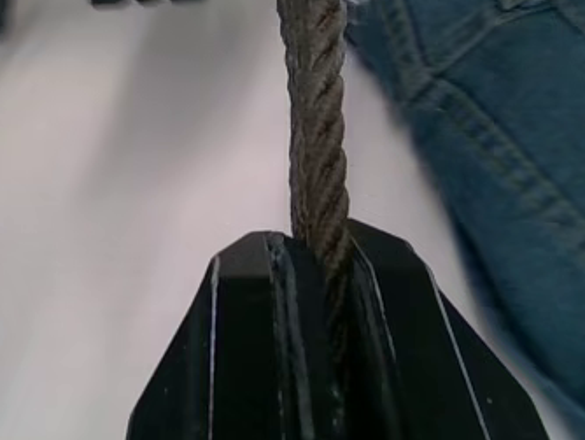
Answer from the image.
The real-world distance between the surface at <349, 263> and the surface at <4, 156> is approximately 24.0 cm.
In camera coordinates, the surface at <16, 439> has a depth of 21.8 cm.
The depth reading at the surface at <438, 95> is 24.1 cm.
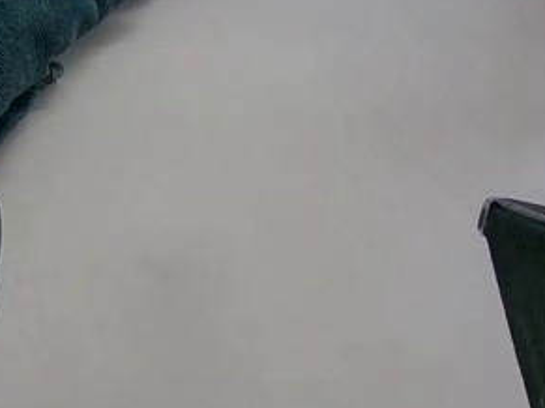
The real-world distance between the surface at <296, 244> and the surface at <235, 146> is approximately 3.3 cm.
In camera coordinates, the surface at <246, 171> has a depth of 18.8 cm.
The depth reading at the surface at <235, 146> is 19.3 cm.
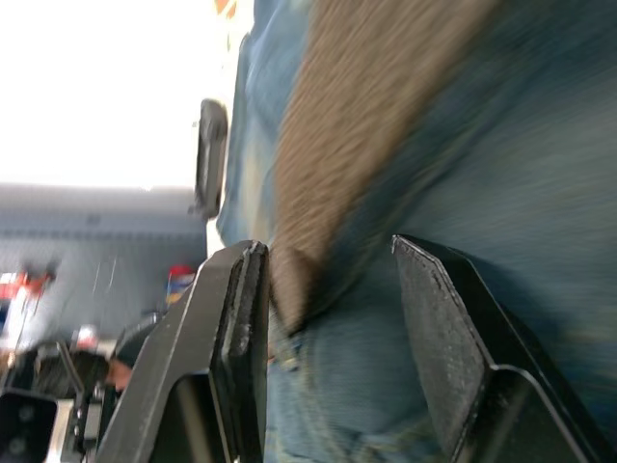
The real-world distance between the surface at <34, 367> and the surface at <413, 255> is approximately 24.5 cm.
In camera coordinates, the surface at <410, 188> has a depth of 8.9 cm.
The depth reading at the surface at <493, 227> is 8.2 cm.
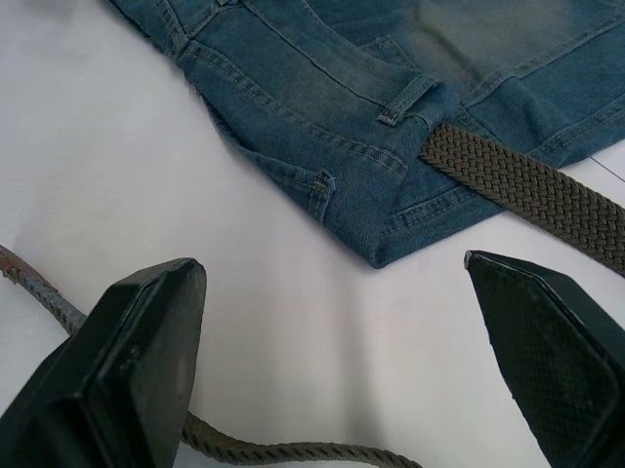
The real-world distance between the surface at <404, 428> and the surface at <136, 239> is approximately 15.4 cm.
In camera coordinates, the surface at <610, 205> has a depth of 20.3 cm.
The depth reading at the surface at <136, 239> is 19.2 cm.
